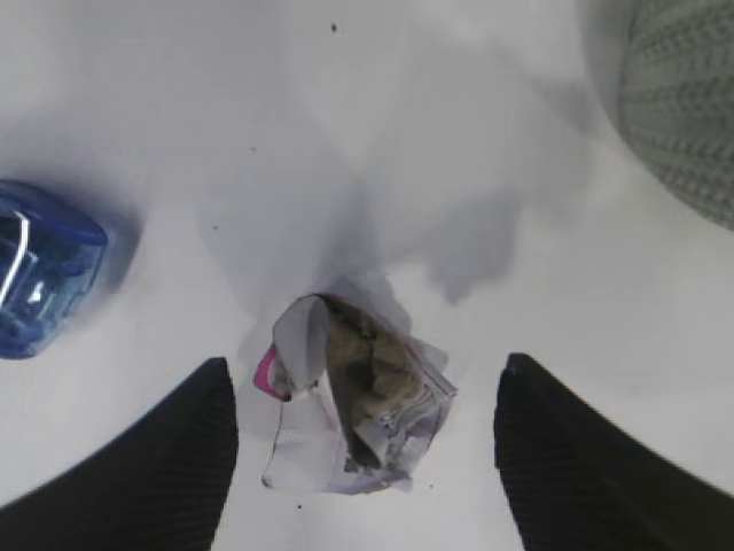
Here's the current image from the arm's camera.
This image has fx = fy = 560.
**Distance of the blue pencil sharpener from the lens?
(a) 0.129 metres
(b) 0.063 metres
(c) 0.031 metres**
a

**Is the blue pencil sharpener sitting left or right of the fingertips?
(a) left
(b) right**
a

